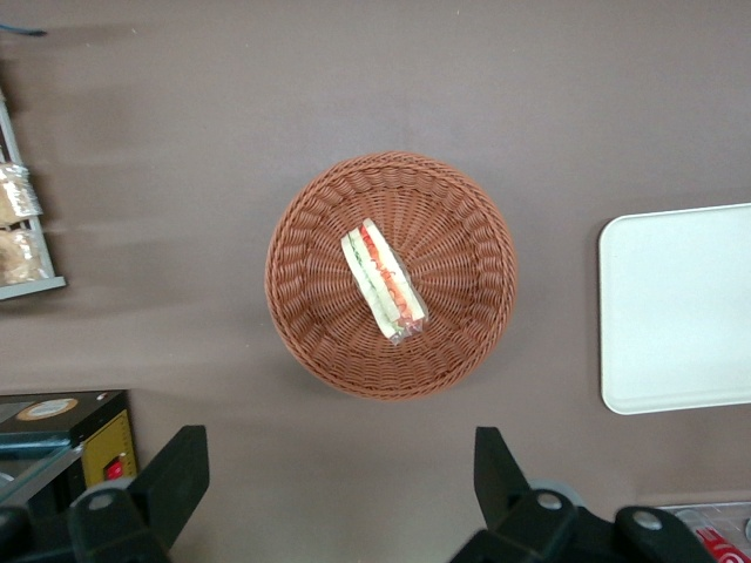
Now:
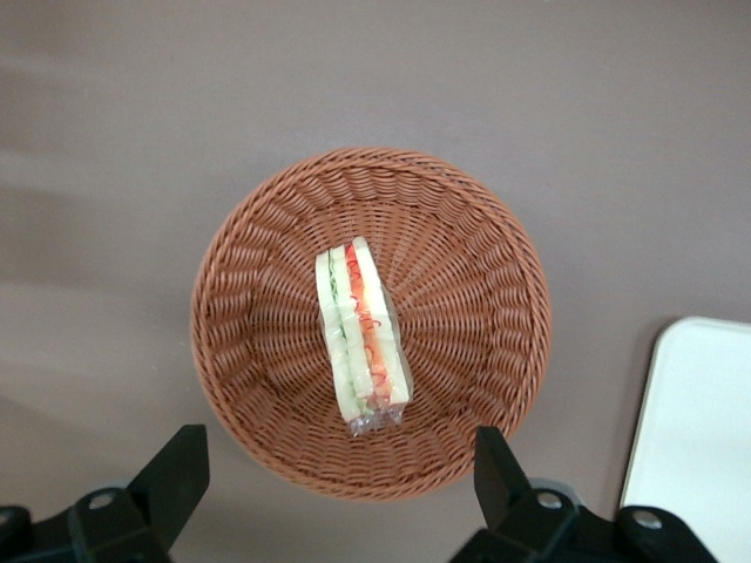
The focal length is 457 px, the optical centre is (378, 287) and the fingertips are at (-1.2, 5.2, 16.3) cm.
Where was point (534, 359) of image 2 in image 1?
[507, 273]
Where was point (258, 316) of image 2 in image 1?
[310, 291]
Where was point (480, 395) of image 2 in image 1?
[478, 308]
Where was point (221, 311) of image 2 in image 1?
[286, 293]
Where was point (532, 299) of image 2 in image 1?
[495, 232]
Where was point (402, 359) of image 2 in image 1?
[415, 293]
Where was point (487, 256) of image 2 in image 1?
[459, 209]
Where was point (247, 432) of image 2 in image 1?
[324, 370]
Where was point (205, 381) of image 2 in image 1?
[288, 342]
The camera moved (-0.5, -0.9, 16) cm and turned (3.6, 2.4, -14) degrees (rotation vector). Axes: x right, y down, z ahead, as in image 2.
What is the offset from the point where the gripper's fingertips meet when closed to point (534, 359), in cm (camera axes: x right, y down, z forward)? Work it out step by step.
Same point in image 1: (507, 273)
Lens distortion: small
With the camera's turn undone = (507, 273) rotated by (-3.6, -2.4, 14) degrees = (483, 330)
Disparity in x = 483 - 534 = -51 px
Pixels from centre = 483 - 378 = 105 px
Depth = (focal length × move right - pixels from centre × move ahead) / disparity = (457 × (-0.5) - 105 × 16) / (-51) = (-228.5 - 1680) / (-51) = -1908.5 / (-51) = 37.4 cm
Right of the camera = (x - centre x) × depth / focal length = (534 - 378) × 37.4 / 457 = 12.8 cm
Down from the camera = (y - centre y) × depth / focal length = (359 - 287) × 37.4 / 457 = 5.9 cm
Offset = (right, down, depth) - fingertips = (12.8, 5.9, 37.4) - (-1.2, 5.2, 16.3) = (14.0, 0.7, 21.1) cm
If I closed now, would that point be between the fingertips? no
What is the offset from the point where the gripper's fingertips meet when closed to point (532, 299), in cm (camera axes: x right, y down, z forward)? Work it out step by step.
Same point in image 1: (495, 232)
Lens distortion: small
With the camera's turn undone = (495, 232) rotated by (-3.6, -2.4, 14) degrees = (481, 288)
Disparity in x = 481 - 532 = -51 px
Pixels from centre = 481 - 378 = 103 px
Depth = (focal length × move right - pixels from centre × move ahead) / disparity = (457 × (-0.5) - 103 × 16) / (-51) = (-228.5 - 1648) / (-51) = -1876.5 / (-51) = 36.8 cm
Right of the camera = (x - centre x) × depth / focal length = (532 - 378) × 36.8 / 457 = 12.4 cm
Down from the camera = (y - centre y) × depth / focal length = (299 - 287) × 36.8 / 457 = 1.0 cm
Offset = (right, down, depth) - fingertips = (12.4, 1.0, 36.8) - (-1.2, 5.2, 16.3) = (13.6, -4.2, 20.5) cm
If I closed now, would that point be between the fingertips? no
